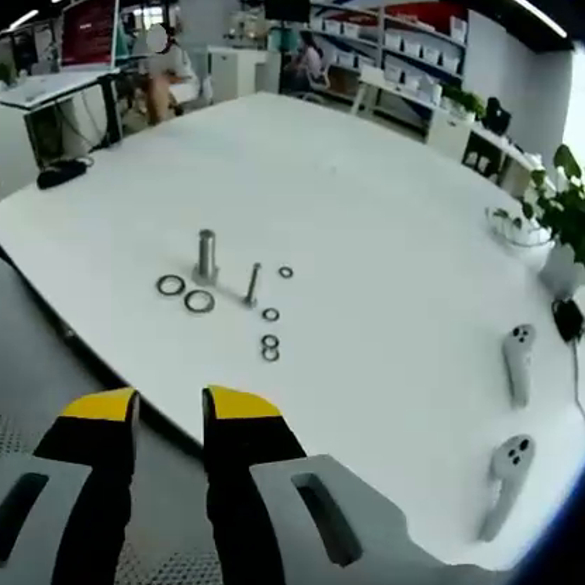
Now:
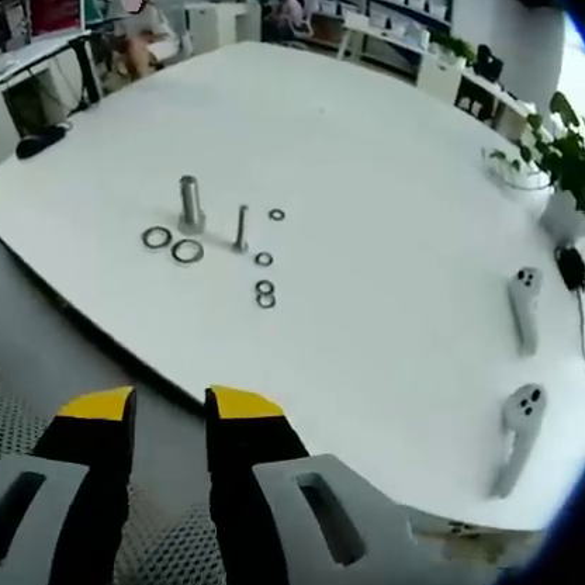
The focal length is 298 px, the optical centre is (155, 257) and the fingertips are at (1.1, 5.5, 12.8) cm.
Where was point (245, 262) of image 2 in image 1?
[252, 316]
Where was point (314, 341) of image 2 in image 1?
[313, 394]
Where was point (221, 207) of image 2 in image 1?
[233, 262]
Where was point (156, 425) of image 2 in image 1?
[159, 464]
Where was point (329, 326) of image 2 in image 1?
[329, 381]
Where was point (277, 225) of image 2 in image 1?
[286, 282]
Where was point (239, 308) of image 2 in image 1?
[245, 361]
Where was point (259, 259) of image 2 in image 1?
[266, 314]
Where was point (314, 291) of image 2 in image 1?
[316, 348]
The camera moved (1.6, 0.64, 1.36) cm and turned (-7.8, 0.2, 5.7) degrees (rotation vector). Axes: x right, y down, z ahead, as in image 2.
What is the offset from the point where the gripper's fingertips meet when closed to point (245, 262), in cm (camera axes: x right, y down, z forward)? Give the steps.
Match in image 1: (252, 316)
Lens distortion: small
Without the rotation = (252, 316) rotated by (7.8, -0.2, -5.7) degrees = (253, 265)
Parallax in x = 253 - 245 = 8 px, too small to triangulate
Estimated depth ≈ 30.0 cm
Right of the camera ≈ 9.3 cm
Down from the camera ≈ 0.6 cm
From the fingertips = (right, down, depth) - fingertips = (9.3, 0.6, 30.0) - (1.1, 5.5, 12.8) = (8.2, -4.9, 17.2) cm
Is that point where the fingertips would close? no
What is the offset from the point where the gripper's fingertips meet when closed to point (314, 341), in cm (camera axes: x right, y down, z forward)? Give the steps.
Match in image 1: (313, 394)
Lens distortion: too large to triangulate
Estimated depth ≈ 23.5 cm
Right of the camera ≈ 14.4 cm
Down from the camera ≈ 7.6 cm
From the fingertips = (right, down, depth) - fingertips = (14.4, 7.6, 23.5) - (1.1, 5.5, 12.8) = (13.3, 2.1, 10.7) cm
Is that point where the fingertips would close? no
